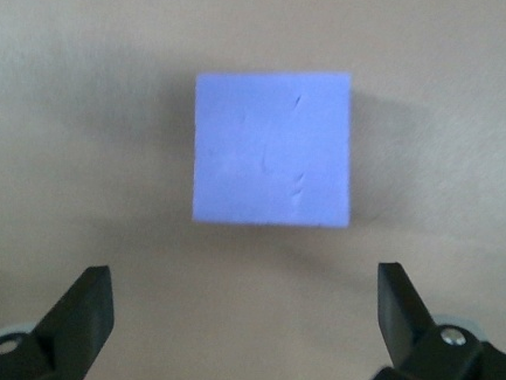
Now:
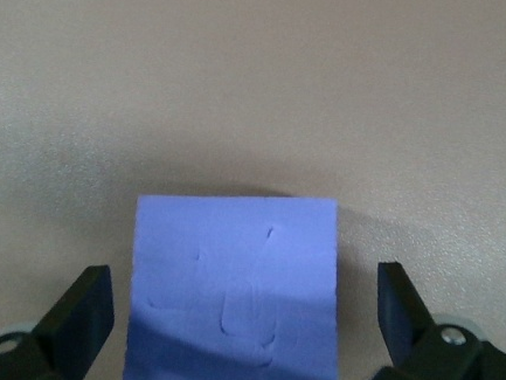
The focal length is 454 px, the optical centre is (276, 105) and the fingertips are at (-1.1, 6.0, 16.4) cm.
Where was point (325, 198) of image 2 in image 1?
[342, 72]
